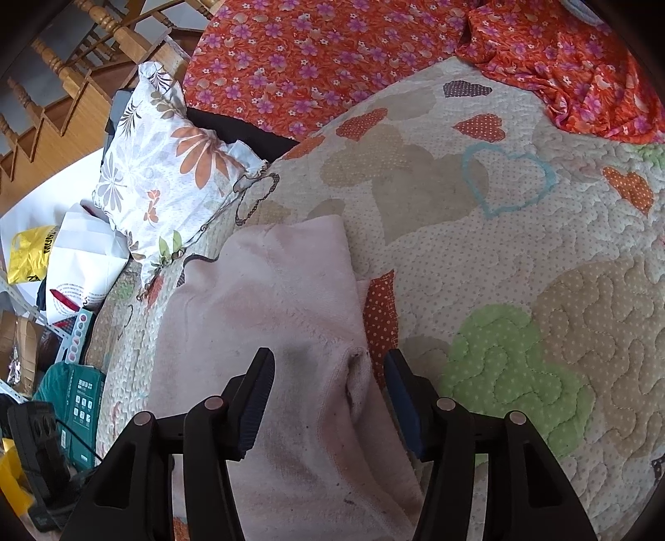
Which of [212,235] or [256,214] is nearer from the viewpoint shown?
[256,214]

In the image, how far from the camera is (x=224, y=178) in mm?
427

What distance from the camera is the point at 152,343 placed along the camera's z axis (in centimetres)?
39.3

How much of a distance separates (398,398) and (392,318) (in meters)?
0.08

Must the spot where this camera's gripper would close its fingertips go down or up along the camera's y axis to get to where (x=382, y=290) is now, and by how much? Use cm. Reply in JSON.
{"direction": "up", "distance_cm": 3.4}

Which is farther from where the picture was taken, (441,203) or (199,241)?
(199,241)

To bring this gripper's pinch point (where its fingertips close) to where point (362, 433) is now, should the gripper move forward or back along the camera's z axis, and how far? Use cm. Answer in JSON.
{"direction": "back", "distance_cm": 2.0}

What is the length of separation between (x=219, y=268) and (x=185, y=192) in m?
0.29

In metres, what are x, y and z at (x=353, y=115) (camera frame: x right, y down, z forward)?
(0.041, -0.285, 0.356)

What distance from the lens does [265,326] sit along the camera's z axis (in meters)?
0.15

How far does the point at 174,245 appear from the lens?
481 mm

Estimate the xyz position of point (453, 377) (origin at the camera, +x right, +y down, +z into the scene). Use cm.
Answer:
(6.6, 4.8, 11.9)

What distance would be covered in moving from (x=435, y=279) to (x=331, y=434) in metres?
0.11

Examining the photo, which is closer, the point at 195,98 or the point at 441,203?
the point at 441,203

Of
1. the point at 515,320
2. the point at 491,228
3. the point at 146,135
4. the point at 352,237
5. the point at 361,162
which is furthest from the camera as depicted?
the point at 146,135

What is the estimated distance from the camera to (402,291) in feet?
0.55

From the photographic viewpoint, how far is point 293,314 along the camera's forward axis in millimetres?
150

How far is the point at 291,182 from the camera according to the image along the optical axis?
0.34 metres

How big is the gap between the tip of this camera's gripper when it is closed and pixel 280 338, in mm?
32

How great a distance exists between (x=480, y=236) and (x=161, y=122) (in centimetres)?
54.5

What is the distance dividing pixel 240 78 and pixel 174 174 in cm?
22.5

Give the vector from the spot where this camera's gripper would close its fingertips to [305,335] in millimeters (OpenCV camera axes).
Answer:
(-14, -10, 7)

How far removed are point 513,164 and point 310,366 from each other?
0.742 ft

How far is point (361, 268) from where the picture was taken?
0.654ft

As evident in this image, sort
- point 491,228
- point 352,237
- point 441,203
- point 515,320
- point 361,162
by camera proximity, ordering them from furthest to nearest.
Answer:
1. point 361,162
2. point 352,237
3. point 441,203
4. point 491,228
5. point 515,320

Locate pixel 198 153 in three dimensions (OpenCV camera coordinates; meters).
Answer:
(-0.243, -0.249, 0.385)

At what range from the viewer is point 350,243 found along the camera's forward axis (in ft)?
0.72
